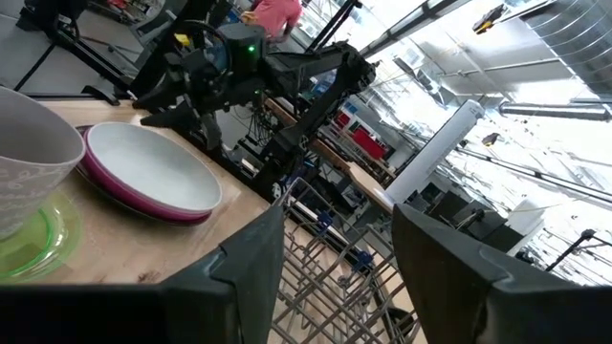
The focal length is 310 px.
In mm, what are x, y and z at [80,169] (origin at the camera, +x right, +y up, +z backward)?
(-268, 2, -371)

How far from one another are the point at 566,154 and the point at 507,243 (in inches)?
71.04

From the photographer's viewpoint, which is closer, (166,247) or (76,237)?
(76,237)

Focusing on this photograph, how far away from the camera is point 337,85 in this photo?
715 millimetres

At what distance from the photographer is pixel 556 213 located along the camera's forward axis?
4.456 meters

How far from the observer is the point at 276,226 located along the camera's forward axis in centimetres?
9.2

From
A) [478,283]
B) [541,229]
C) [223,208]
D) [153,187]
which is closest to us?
[478,283]

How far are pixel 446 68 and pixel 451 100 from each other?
0.567 metres

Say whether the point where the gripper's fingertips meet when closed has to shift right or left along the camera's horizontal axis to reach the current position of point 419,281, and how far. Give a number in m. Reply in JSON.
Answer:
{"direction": "right", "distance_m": 0.021}

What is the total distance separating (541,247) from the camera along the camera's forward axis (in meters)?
4.247

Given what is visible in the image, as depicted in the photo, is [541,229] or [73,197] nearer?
[73,197]

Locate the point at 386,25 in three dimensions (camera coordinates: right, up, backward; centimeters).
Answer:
(124.0, 219.5, -464.6)

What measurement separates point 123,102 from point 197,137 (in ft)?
0.581

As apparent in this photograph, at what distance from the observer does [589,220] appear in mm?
4211

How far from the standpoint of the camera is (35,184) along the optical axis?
23.0cm

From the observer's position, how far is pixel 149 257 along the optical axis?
1.152 ft

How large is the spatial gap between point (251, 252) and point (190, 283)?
0.65 inches

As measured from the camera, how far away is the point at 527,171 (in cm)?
482.2

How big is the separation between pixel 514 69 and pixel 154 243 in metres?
5.030

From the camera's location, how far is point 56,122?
0.902 ft

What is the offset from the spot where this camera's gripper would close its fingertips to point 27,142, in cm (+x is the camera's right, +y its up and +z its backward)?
(-25.3, 4.4, -16.1)

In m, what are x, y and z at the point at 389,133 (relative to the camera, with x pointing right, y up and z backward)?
(1.437, 0.644, -5.230)

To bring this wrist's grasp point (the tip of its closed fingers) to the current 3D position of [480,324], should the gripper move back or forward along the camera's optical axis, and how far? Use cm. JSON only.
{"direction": "back", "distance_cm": 4.9}

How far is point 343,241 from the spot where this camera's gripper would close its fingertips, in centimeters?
72.6

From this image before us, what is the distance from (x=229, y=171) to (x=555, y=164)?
5.526m

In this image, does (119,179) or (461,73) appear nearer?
(119,179)

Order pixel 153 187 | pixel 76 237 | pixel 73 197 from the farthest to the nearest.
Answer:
pixel 153 187
pixel 73 197
pixel 76 237
